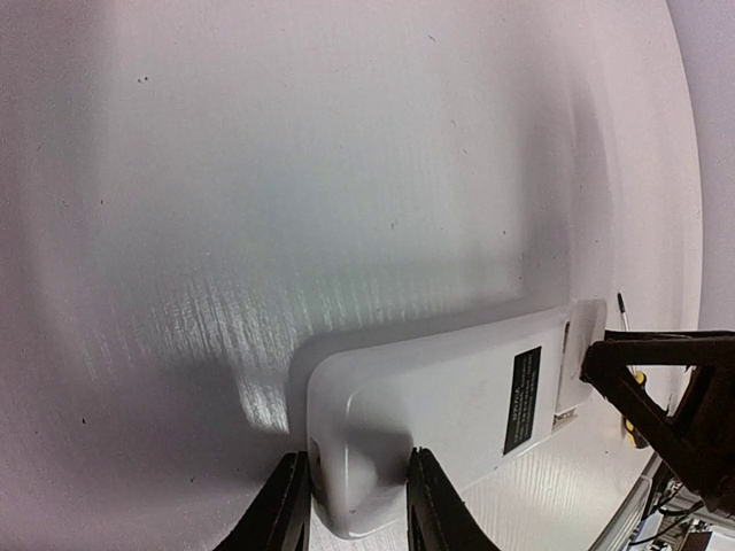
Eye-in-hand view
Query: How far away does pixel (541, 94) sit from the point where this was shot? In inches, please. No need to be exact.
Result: 6in.
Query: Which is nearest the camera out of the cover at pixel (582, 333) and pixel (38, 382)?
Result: Pixel (38, 382).
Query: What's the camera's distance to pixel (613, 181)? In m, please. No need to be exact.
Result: 0.19m.
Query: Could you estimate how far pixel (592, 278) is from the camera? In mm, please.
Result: 181mm.
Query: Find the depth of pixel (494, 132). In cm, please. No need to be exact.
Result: 13cm.
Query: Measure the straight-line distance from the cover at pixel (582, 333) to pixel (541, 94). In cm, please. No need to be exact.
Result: 10cm.
